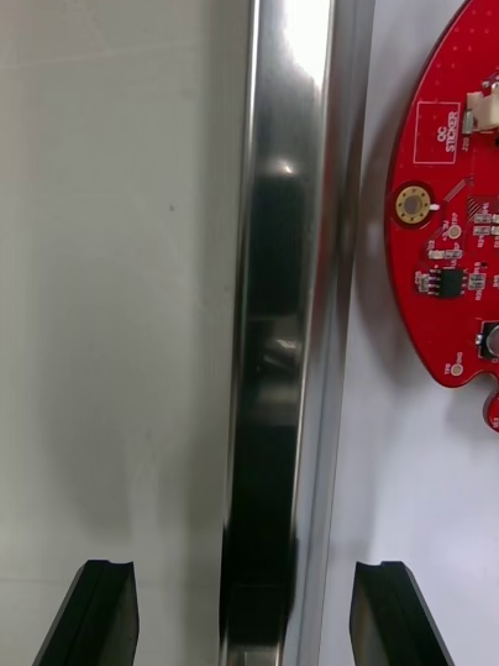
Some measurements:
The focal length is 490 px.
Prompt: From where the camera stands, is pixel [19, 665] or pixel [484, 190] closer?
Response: pixel [484, 190]

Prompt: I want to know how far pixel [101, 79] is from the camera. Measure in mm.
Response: 91mm

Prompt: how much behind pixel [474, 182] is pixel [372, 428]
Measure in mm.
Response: 24mm

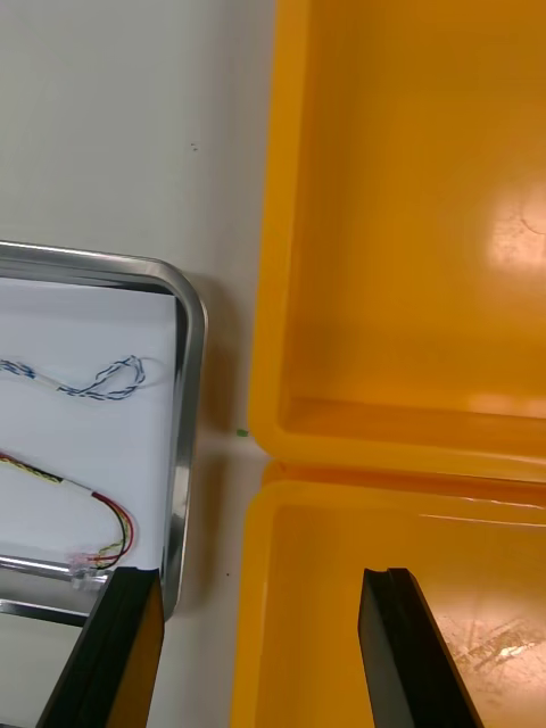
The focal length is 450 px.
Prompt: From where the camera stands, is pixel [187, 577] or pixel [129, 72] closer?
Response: pixel [129, 72]

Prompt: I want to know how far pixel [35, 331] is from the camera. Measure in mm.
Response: 311mm

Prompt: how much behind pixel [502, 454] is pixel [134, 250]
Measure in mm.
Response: 61mm

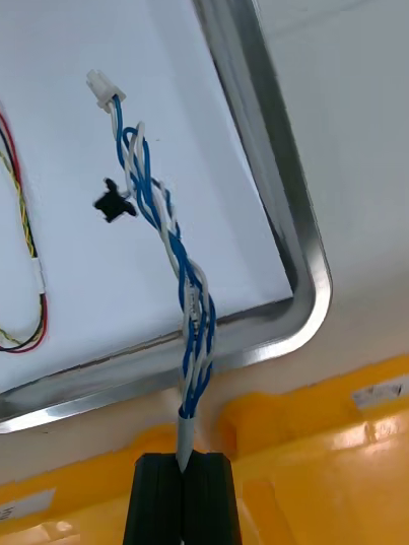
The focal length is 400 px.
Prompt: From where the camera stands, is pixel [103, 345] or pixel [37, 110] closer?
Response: pixel [37, 110]

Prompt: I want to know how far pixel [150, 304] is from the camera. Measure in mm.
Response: 258mm

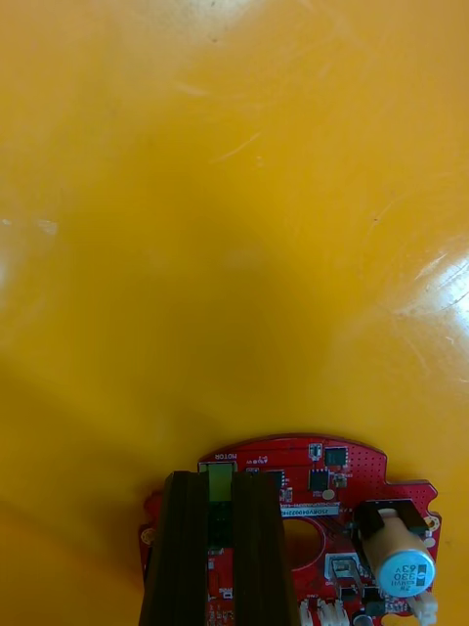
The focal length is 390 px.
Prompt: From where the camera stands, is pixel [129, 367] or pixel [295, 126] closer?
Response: pixel [295, 126]

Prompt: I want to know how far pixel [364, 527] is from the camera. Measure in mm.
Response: 109mm

